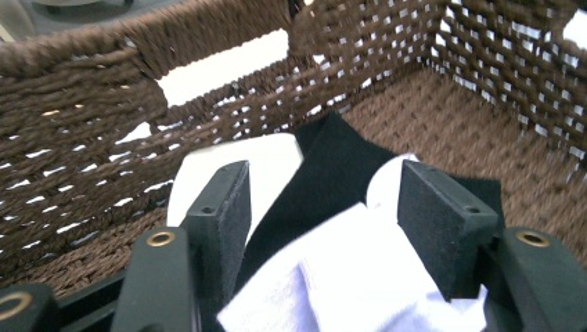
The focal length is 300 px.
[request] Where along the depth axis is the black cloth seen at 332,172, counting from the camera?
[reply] approx. 6.3 in
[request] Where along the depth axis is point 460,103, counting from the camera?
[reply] approx. 9.7 in
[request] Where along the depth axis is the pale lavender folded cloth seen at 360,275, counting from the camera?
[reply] approx. 4.8 in
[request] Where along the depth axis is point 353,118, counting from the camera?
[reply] approx. 9.4 in
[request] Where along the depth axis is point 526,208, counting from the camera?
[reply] approx. 7.6 in
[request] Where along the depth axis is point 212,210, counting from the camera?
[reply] approx. 2.9 in
